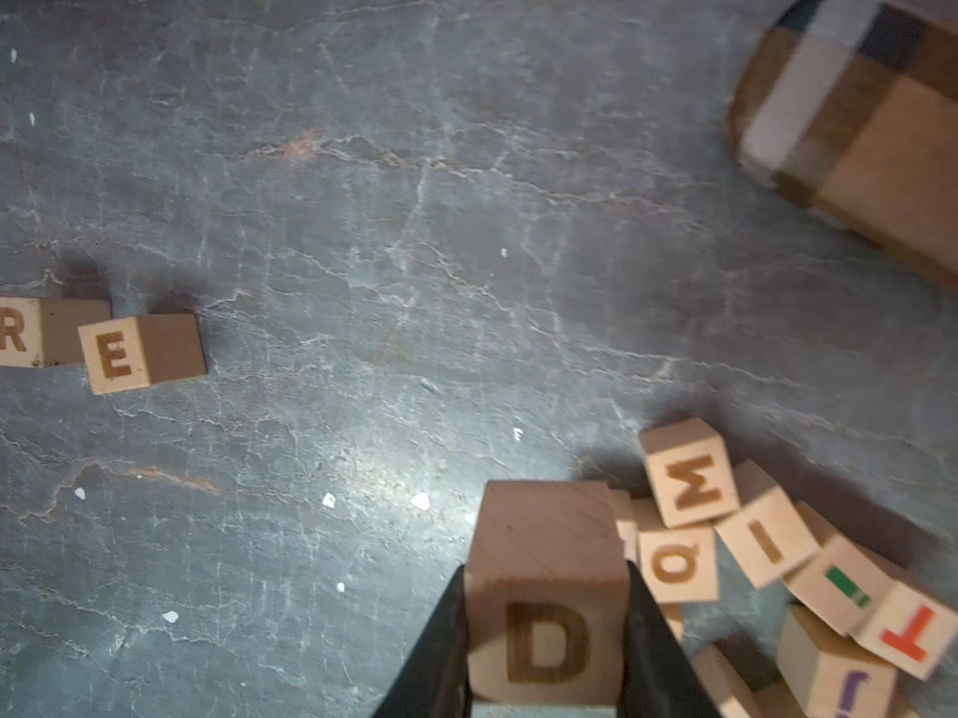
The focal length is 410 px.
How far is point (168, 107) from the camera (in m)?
0.202
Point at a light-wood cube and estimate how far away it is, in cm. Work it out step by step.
Location: (546, 575)
Endpoints: (465, 593), (628, 593)
Span in the image = 628 - 465 = 163 px
True span ≈ 3.3 cm
Depth = focal length * true span / span in the image = 410 * 3.3 / 163 = 8.3 cm
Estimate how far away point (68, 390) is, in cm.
22.3
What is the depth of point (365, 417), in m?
0.208
